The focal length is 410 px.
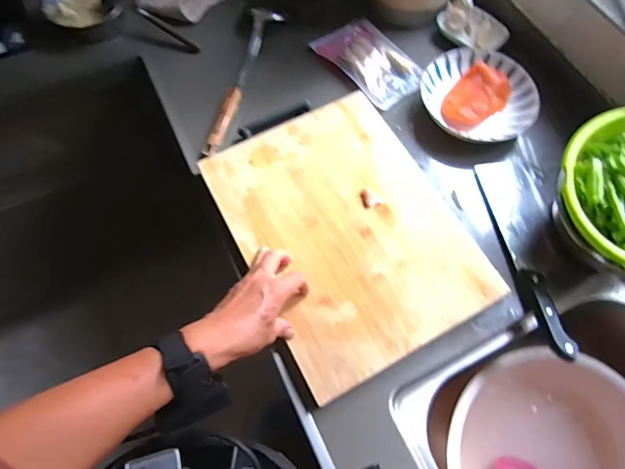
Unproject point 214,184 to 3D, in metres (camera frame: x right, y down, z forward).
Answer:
(-0.137, -0.070, 0.590)

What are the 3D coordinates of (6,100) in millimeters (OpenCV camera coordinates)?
(-615, -270, 877)

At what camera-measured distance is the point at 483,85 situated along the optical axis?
636 millimetres

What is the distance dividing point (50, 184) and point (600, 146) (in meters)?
1.251

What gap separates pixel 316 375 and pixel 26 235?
1.107m

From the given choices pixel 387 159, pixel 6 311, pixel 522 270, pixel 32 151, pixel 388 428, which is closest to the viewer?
pixel 388 428

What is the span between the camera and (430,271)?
0.516 meters

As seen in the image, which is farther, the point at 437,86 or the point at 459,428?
the point at 437,86

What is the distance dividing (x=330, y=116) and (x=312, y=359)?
1.182ft

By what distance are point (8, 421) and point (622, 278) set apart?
0.685 meters

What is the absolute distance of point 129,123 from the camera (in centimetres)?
126.6

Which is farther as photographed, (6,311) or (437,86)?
(6,311)

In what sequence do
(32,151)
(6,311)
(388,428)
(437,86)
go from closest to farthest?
1. (388,428)
2. (437,86)
3. (32,151)
4. (6,311)

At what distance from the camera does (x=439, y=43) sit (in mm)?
708

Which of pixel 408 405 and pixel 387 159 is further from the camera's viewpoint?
pixel 387 159

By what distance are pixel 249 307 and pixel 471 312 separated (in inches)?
10.77

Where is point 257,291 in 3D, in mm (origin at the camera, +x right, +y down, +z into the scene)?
(-57, 61, 433)

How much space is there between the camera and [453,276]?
51.1 cm

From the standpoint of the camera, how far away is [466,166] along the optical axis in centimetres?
60.9

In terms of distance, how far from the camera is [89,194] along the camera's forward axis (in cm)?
126.7

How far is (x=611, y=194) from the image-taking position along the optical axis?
1.422 ft

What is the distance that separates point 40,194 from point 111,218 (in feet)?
0.781

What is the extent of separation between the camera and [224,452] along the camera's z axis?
1.339ft
